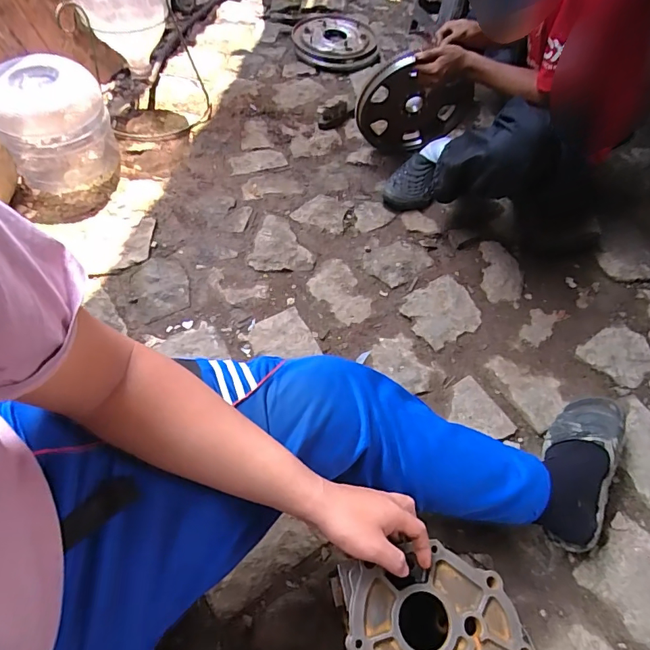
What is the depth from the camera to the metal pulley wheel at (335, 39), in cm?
166.5
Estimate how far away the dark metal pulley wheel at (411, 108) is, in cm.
125.4
